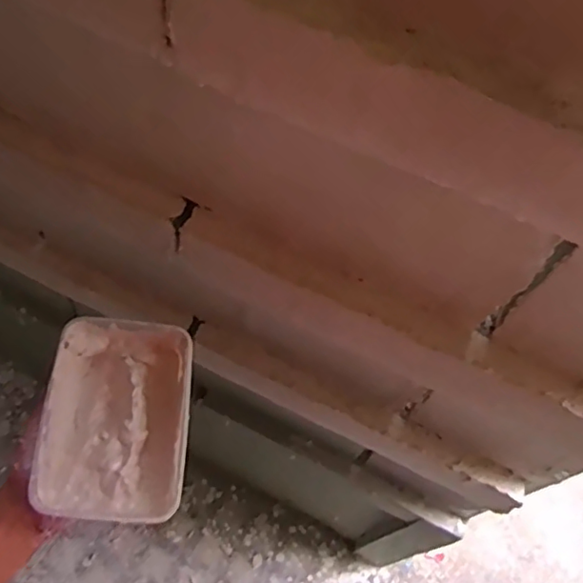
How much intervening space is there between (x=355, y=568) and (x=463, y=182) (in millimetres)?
1354

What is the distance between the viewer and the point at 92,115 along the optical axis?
59.0 cm

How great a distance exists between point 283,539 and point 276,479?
6.08 inches

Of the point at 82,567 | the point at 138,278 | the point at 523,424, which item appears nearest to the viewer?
the point at 523,424

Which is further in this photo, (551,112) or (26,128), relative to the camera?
(26,128)

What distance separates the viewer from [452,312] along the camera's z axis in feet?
1.891

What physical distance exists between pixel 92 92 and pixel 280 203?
0.709ft

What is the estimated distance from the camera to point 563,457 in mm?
703

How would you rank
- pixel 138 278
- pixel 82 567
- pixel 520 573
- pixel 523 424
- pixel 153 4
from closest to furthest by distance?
pixel 153 4, pixel 523 424, pixel 138 278, pixel 82 567, pixel 520 573

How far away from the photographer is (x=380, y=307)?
0.604m

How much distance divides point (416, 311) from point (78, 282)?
1.792ft

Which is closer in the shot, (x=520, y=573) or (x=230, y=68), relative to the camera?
(x=230, y=68)

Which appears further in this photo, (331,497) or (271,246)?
(331,497)

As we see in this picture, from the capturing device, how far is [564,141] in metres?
0.344

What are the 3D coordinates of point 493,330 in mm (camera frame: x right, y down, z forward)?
(207, 39, 587)

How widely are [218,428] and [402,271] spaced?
104.9 cm

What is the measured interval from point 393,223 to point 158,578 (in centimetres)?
120.8

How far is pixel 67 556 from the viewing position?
4.512 ft

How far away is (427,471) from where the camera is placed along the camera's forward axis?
0.818 m

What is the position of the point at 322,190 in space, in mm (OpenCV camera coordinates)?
(31, -99, 565)

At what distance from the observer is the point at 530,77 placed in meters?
0.355

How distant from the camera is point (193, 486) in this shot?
1501 mm

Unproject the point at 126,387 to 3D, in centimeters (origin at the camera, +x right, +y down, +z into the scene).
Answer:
(-14.8, 8.6, 50.7)
